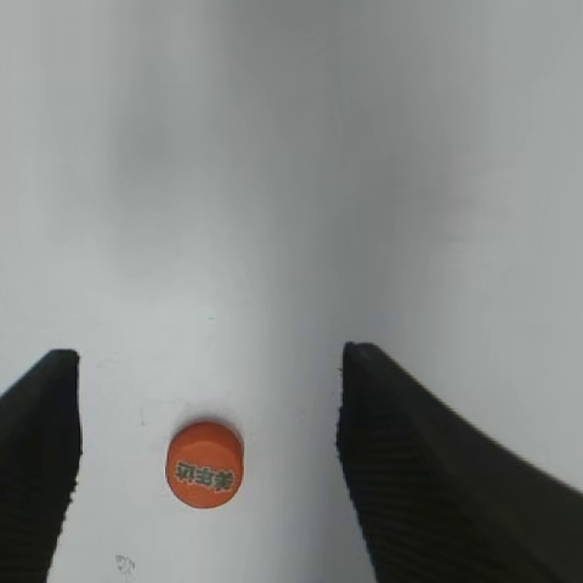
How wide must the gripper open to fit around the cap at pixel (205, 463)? around 1.1 in
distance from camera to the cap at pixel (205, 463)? around 8.5 in
